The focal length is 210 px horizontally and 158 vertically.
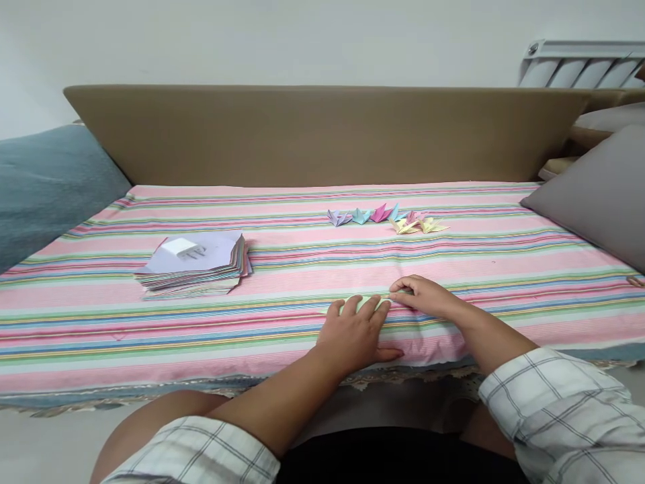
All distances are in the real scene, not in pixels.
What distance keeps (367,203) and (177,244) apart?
419mm

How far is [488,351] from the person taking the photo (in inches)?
8.86

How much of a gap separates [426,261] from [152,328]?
0.49m

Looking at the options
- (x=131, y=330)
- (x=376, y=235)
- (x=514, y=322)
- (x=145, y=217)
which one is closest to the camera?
(x=514, y=322)

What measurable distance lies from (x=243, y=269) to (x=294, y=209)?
0.915 feet

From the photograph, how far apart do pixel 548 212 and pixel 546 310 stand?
43.3 cm

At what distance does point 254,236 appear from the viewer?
547mm

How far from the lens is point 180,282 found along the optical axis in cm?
39.9

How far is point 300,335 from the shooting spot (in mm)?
342

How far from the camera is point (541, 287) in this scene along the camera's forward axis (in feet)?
1.10

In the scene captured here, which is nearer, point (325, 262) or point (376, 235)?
point (325, 262)

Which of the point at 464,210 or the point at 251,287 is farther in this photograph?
the point at 464,210

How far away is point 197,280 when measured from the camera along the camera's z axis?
15.84 inches

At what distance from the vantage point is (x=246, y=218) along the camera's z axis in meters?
0.63

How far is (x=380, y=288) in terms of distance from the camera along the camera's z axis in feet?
1.28

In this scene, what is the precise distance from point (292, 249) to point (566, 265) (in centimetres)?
57.6

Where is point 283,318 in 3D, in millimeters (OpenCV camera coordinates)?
(-60, 162, 360)

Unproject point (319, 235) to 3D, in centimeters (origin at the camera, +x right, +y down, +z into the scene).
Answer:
(-0.3, -2.1, 52.4)

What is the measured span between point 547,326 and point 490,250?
21.9 cm

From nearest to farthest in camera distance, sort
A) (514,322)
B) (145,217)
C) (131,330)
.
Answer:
(514,322)
(131,330)
(145,217)

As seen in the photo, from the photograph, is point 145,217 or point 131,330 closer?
point 131,330

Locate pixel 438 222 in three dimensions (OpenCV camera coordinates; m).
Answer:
(0.287, -0.063, 0.492)

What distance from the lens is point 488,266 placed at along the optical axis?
1.284 feet
